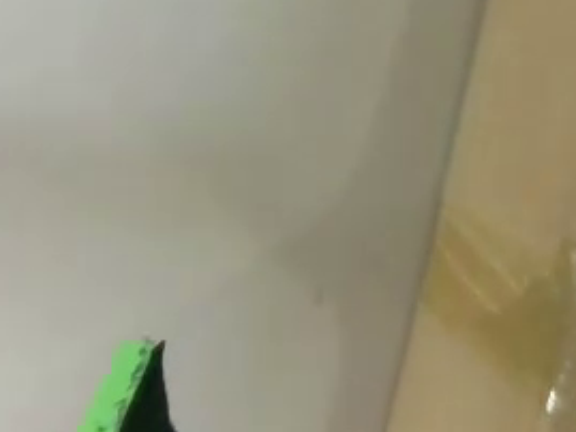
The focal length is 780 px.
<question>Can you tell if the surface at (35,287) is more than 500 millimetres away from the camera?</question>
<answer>no</answer>
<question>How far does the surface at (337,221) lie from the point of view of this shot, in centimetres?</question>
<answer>The surface at (337,221) sits about 31.4 centimetres away.</answer>
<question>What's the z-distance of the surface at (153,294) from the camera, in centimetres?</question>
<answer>Estimated at 29.6 centimetres.</answer>
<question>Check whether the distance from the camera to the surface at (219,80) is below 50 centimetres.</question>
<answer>yes</answer>
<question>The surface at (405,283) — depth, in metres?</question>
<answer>The depth is 0.331 metres.</answer>
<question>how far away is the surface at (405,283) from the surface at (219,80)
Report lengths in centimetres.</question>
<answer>Somewhere around 11.9 centimetres.</answer>
